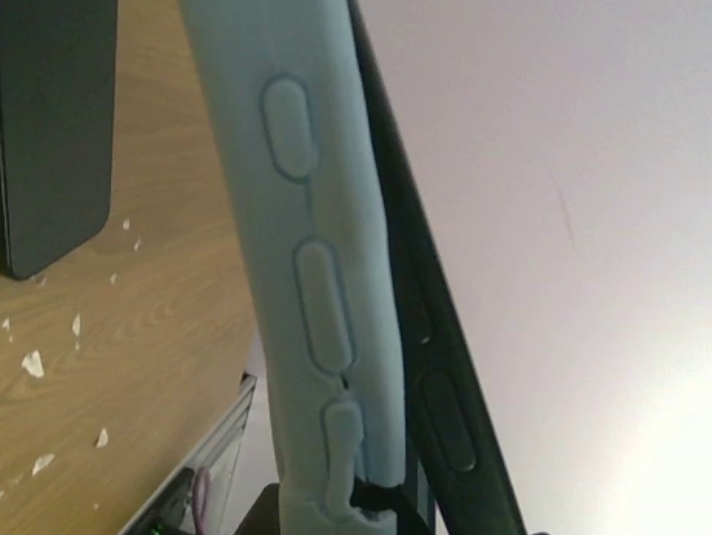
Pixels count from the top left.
Looking at the point at (65, 270) and the point at (53, 63), what sits nearer the lens is the point at (53, 63).
The z-distance from the camera to the point at (147, 336) is 16.0 inches.
The distance from the camera to the point at (466, 161) comes out to 27.3 inches.
The distance from the camera to the point at (185, 438) minus the distance to the point at (452, 455) comes out to 19.9 inches.
The point at (705, 390) appears at a camera distance of 27.7 inches.
Between the point at (65, 270) and the point at (53, 63), the distance is 4.0 inches.
Measured in 3D, the distance from the point at (185, 438) to the point at (147, 336) is 7.9 inches.
